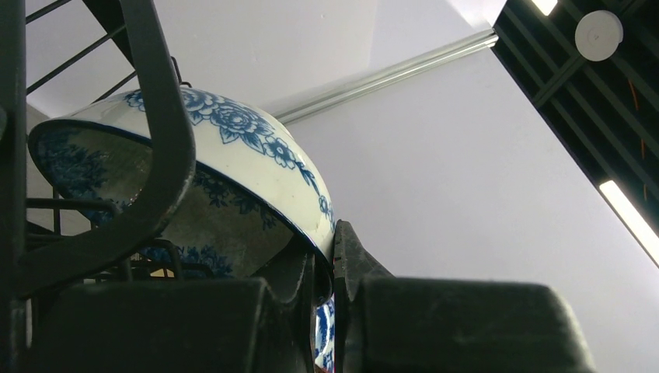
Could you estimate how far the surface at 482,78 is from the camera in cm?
82

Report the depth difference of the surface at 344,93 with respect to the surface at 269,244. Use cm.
61

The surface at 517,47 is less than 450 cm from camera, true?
yes

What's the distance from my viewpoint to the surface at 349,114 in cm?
80

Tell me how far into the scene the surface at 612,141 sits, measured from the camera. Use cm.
173

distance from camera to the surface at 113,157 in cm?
14

